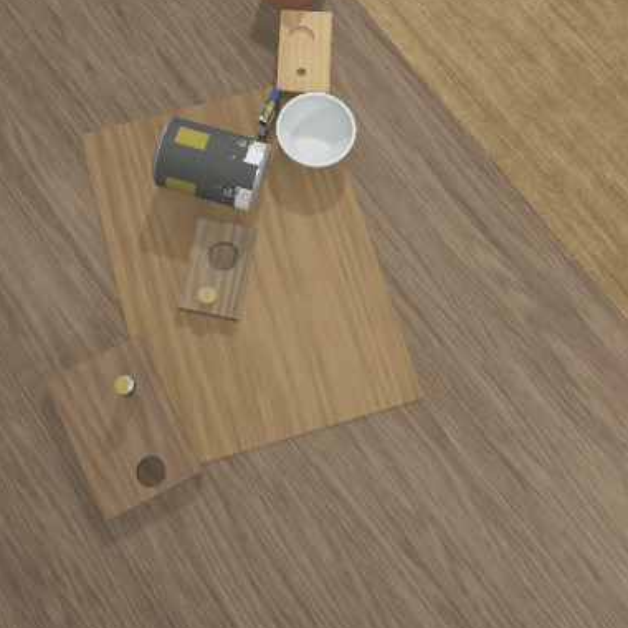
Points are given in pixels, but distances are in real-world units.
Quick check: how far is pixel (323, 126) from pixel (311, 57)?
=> Approx. 0.078 m
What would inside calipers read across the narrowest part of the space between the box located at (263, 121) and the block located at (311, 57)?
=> Approx. 0.011 m
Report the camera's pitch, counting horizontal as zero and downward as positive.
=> Approx. 79°
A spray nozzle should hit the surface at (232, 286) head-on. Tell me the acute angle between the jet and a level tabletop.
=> Approx. 90°
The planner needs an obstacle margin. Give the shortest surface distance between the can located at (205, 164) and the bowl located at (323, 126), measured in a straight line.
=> Approx. 0.011 m
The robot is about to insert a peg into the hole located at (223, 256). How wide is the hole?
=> Approx. 0.032 m
